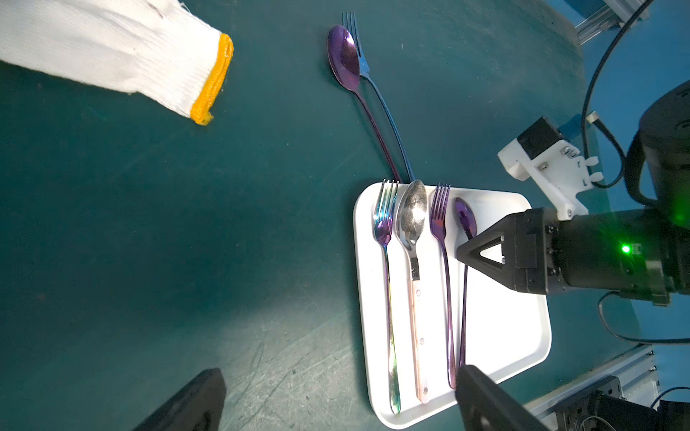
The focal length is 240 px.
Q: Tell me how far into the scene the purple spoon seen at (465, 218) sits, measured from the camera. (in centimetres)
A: Estimated at 29.6 centimetres.
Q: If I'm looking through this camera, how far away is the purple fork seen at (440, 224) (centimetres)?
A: Estimated at 28.0 centimetres.
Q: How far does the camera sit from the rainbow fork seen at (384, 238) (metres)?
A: 0.242 metres.
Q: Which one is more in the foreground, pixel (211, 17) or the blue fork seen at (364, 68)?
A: It looks like pixel (211, 17) is nearer.
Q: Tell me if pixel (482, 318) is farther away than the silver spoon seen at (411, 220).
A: yes
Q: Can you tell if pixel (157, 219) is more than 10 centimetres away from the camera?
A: yes
